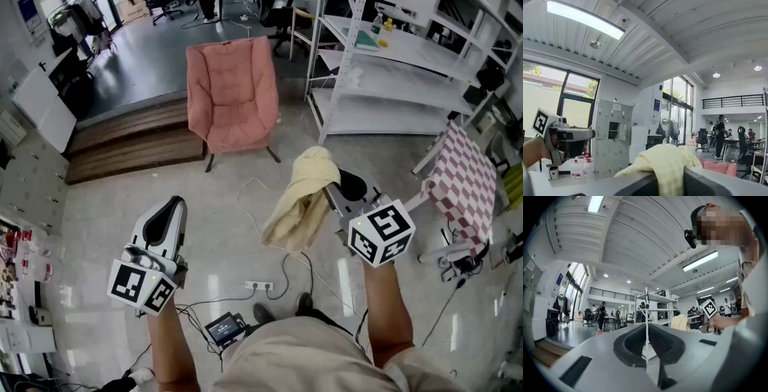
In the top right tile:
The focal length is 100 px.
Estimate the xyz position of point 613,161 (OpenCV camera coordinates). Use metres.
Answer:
(-0.913, 1.538, 2.143)

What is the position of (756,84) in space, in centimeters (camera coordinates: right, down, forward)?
(740.7, -151.5, 384.2)

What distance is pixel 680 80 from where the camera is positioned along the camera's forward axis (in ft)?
19.93

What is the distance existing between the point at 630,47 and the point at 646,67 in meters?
0.79

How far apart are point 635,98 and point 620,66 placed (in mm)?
1183

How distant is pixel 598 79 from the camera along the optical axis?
3.08 metres

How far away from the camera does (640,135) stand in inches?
105.78

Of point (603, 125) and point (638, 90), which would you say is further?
point (638, 90)

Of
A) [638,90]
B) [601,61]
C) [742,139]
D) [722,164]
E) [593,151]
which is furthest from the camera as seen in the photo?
[638,90]

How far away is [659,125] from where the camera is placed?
388.1 cm

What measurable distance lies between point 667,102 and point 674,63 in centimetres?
292.6

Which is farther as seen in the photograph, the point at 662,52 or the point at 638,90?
the point at 638,90

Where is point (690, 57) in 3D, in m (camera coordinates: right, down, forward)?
(0.962, -0.956, 1.963)

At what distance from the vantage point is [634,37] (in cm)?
185.2

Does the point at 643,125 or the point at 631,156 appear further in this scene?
the point at 643,125

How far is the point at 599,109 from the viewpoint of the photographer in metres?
2.27

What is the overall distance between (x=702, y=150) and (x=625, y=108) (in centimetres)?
409.1

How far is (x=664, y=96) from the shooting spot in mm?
4833

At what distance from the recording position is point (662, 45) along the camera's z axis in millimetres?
1923

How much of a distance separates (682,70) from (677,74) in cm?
24.7

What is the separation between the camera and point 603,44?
2.08 meters

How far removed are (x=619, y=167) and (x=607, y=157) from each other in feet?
1.47

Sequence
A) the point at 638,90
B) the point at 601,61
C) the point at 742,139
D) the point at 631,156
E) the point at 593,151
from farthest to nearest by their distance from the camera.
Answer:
the point at 638,90 → the point at 601,61 → the point at 631,156 → the point at 593,151 → the point at 742,139
